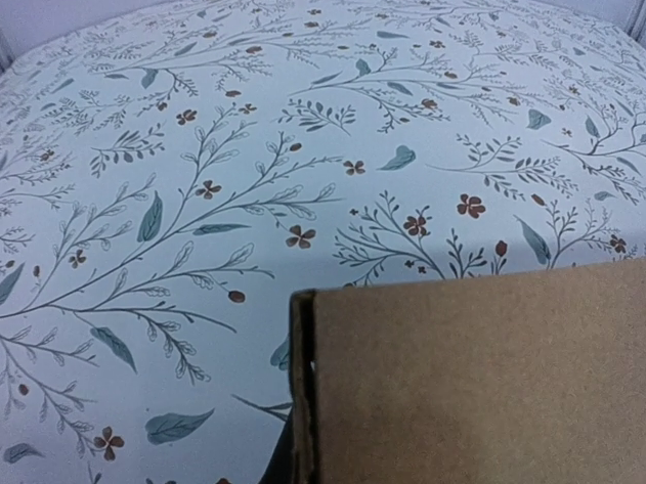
**How far from the camera would you say the point at column 572, row 221 is (m)?**
0.171

**How much distance separates the camera from the point at column 404, row 213 (m)?**
0.176

**Could you estimate how far the point at column 526, row 229 is from the camera (m)?**
0.169

**Looking at this photo, what's the depth of the point at column 435, row 264 (m)?**
0.159

**Tell me the distance from the camera to the point at column 164, row 193. Use m.**
0.187

**If you measured straight from the point at column 274, row 73 to the point at column 164, row 193 with a ruler, what would you get (m)?**
0.136

